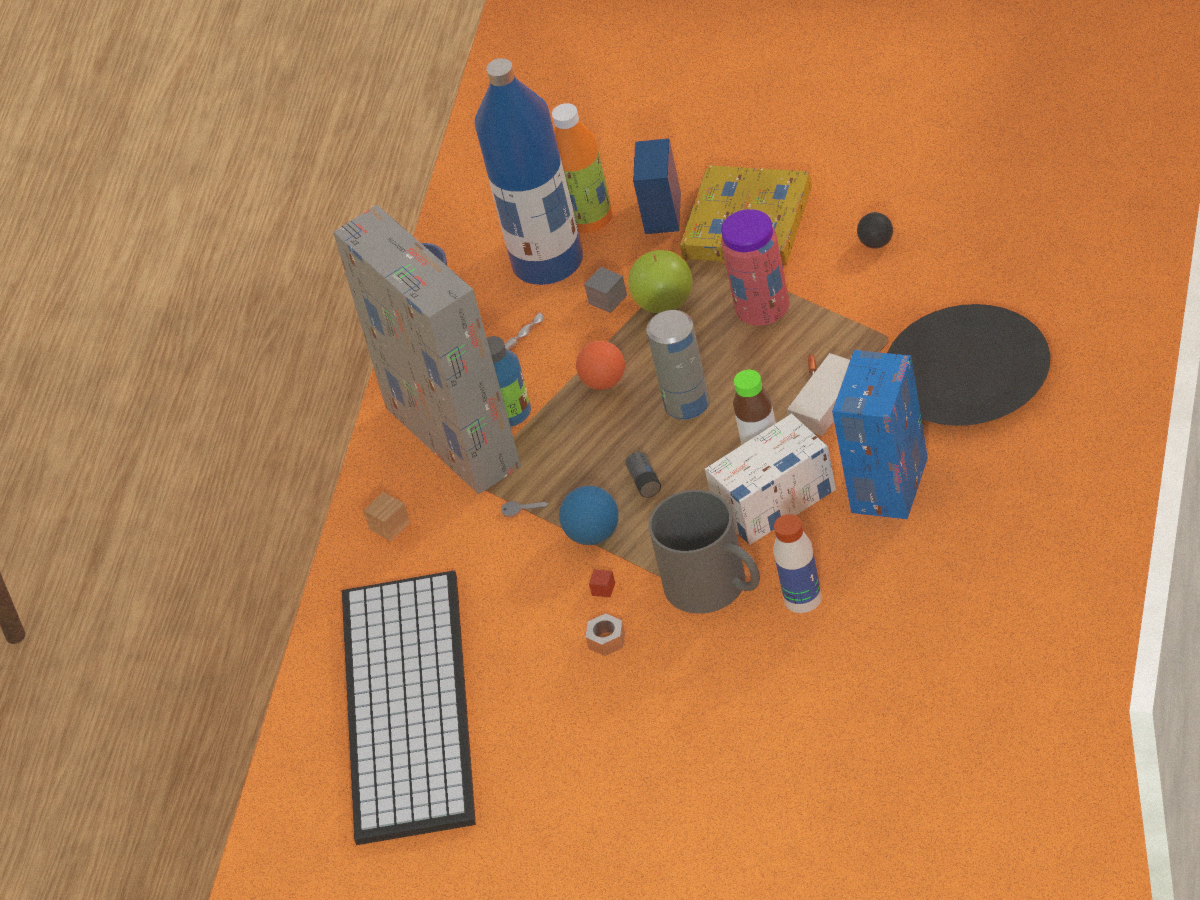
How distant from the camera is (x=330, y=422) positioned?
5.95m

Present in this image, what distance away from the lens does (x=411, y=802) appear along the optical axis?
449.6 cm

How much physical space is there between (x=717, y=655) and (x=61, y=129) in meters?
2.24

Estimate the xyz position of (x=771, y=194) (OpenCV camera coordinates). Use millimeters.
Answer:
(205, -305, 5022)

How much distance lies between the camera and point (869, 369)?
4.60m

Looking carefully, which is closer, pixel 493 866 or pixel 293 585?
pixel 493 866

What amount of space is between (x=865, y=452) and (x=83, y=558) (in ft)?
5.27

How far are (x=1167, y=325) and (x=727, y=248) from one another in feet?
1.67

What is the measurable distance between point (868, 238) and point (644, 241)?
0.28 m

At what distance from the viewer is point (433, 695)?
15.054ft

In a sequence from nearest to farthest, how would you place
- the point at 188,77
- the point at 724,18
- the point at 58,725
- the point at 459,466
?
1. the point at 459,466
2. the point at 724,18
3. the point at 58,725
4. the point at 188,77

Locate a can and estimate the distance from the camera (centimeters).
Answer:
(678,364), 475.6 centimeters

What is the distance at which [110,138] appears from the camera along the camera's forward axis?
643.9cm

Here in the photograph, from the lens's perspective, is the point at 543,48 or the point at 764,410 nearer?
the point at 764,410

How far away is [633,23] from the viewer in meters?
5.31

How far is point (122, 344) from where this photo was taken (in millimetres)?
6125

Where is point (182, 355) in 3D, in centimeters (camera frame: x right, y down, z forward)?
(-60.4, -13.7, 608.8)

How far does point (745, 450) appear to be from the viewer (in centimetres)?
467.8
